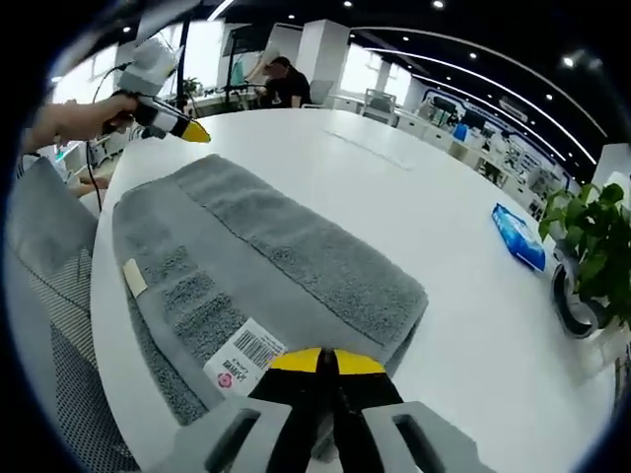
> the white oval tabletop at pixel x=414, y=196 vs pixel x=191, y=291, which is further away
The white oval tabletop at pixel x=414, y=196
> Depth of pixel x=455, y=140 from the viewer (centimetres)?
198.4 cm
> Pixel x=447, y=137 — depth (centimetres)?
195.6 cm
